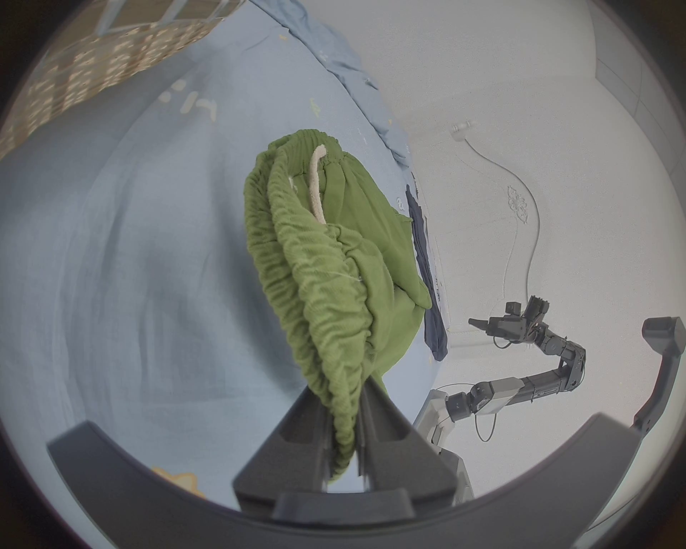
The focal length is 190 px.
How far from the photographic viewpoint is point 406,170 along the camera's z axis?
35.98 inches

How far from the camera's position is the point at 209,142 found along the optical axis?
9.5 cm

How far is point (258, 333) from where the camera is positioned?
0.360 feet

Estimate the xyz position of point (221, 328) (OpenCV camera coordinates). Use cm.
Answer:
(-6.9, 3.0, 9.1)

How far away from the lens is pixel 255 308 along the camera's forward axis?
0.112 metres

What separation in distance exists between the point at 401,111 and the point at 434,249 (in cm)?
137.2

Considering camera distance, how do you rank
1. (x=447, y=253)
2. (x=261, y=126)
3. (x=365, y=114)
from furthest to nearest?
(x=447, y=253) → (x=365, y=114) → (x=261, y=126)

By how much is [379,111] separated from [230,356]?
82.5 centimetres

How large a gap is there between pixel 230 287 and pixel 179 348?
4.5 centimetres

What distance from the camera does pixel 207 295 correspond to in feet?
0.291

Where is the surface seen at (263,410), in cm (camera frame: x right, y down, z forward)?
(-5.1, 8.7, 9.7)

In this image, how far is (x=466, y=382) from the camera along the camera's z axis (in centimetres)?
69.8

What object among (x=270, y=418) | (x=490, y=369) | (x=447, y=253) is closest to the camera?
(x=270, y=418)

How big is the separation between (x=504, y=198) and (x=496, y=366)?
0.865 m

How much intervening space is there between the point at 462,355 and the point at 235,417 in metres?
1.002

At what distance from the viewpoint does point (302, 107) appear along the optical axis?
0.202 m

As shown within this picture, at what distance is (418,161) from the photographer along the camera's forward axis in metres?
1.107

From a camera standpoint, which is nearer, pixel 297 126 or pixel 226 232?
pixel 226 232

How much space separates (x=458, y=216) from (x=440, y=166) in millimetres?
383

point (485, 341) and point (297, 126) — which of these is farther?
point (485, 341)

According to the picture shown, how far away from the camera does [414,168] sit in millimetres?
1118

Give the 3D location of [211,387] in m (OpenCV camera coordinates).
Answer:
(-0.071, 0.061, 0.077)
